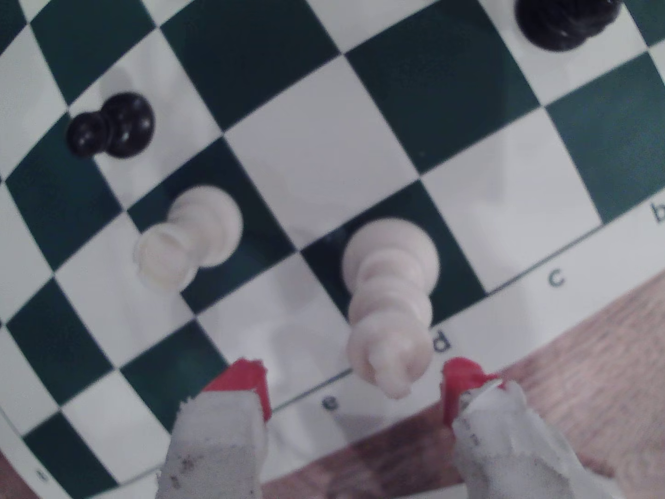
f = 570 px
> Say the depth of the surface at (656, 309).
14.5 centimetres from the camera.
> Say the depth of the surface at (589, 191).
13.5 centimetres from the camera.
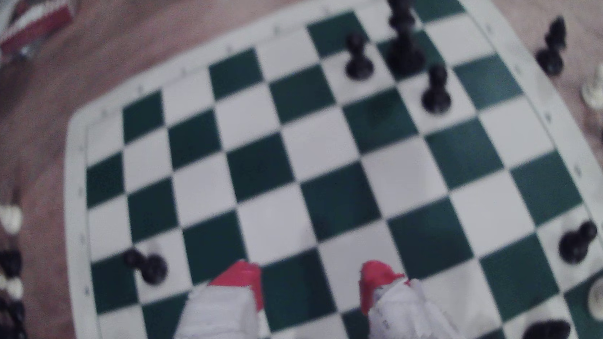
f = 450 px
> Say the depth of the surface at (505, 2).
26.5 centimetres from the camera.
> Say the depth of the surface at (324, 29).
28.5 centimetres from the camera.
